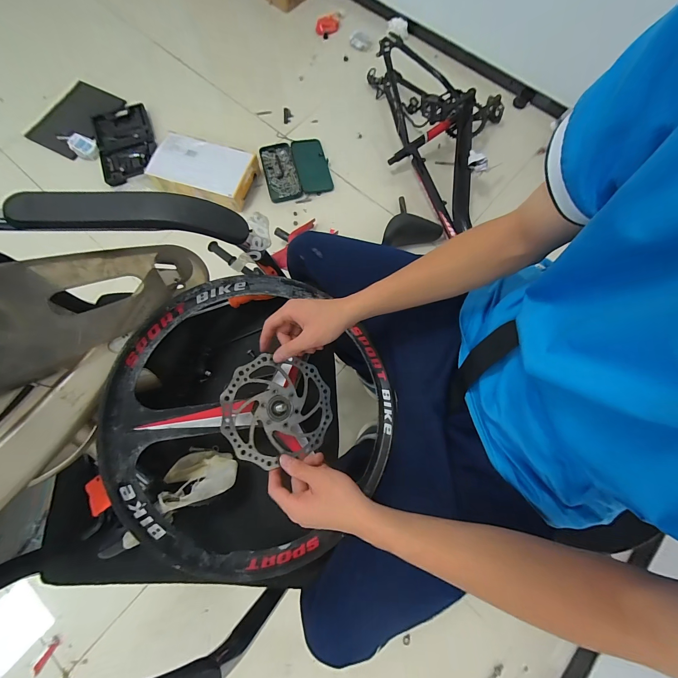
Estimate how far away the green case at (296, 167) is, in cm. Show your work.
Edge pixels: (264, 176), (328, 161)
Actual size: about 25.0 cm
Apparent size = sqrt((328 - 264)^2 + (176 - 161)^2) = 66 px
Focal length: about 310 px
Depth = focal length * actual size / apparent size = 310 * 25.0 / 66 = 117.4 cm
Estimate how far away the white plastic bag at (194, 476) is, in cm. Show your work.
Edge pixels: (158, 495), (237, 465)
Actual size: about 12.0 cm
Apparent size = sqrt((237 - 158)^2 + (495 - 465)^2) = 85 px
Depth = focal length * actual size / apparent size = 310 * 12.0 / 85 = 43.8 cm
